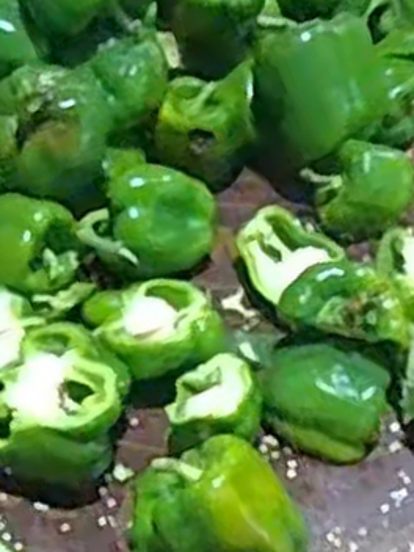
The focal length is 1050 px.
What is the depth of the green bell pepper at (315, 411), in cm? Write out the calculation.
Edge pixels: (262, 406), (389, 405)
True span ≈ 6.8 cm
Span in pixels = √((389 - 262)² + (406 - 405)²) = 127 px
Distance from the camera = focal length · true span / span in pixels = 1050 · 6.8 / 127 = 56.2 cm
